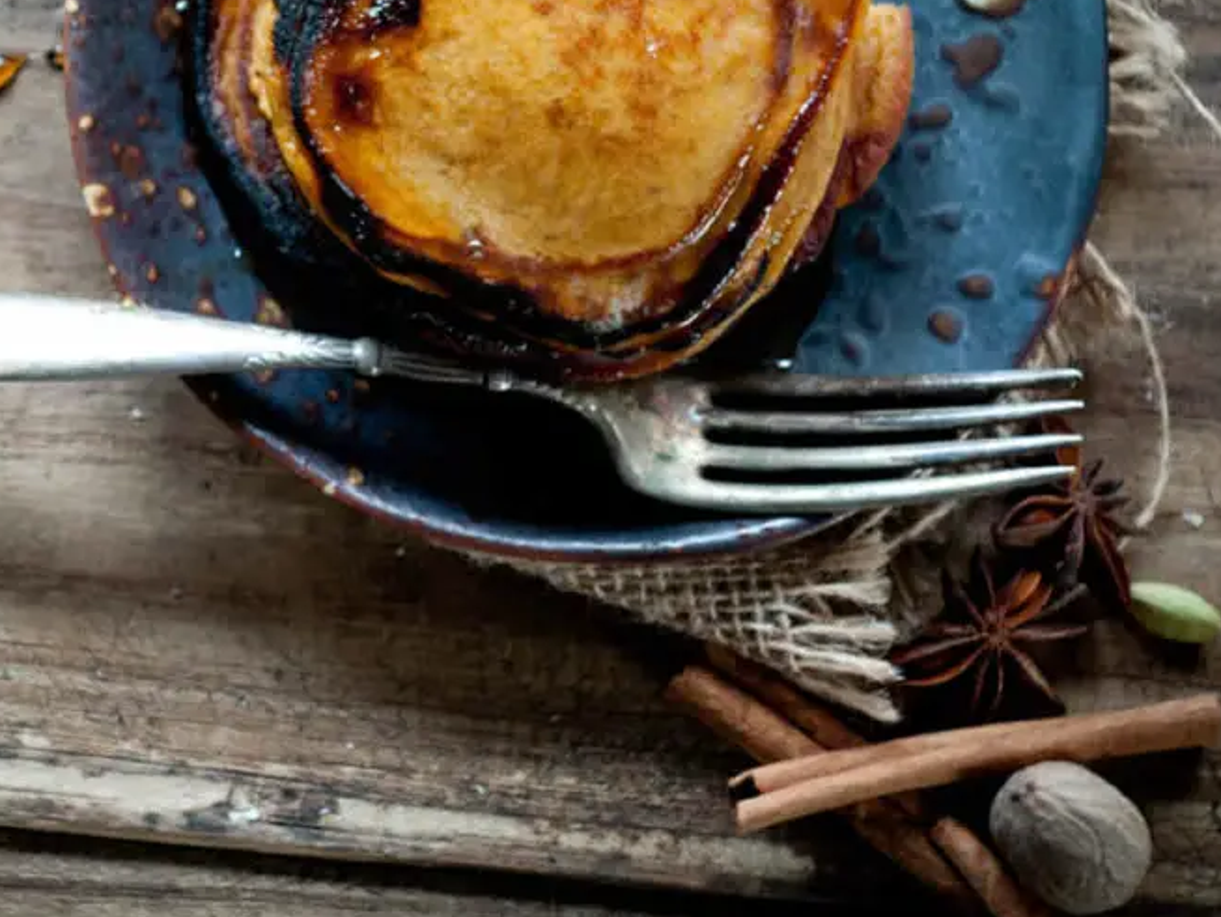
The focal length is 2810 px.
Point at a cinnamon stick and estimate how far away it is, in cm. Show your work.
Position in the image: (968, 755)
Endpoints: (742, 802), (1220, 714)
Apparent span = √((1220 − 742)² + (802 − 714)²) = 486 px
Real span ≈ 7.6 cm
Depth = focal length × real span ÷ apparent span = 2810 × 7.6 ÷ 486 = 43.9 cm
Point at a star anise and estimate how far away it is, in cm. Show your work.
Position in the image: (988, 643)
Endpoints: (910, 690), (1080, 587)
Apparent span = √((1080 − 910)² + (690 − 587)²) = 199 px
Real span ≈ 3.1 cm
Depth = focal length × real span ÷ apparent span = 2810 × 3.1 ÷ 199 = 43.8 cm
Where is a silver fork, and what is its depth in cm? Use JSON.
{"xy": [631, 417], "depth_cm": 40.5}
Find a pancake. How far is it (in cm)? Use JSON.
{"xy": [544, 45], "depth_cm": 37.7}
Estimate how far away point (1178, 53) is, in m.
0.44
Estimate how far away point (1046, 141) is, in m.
0.41
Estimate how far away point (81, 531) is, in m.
0.44
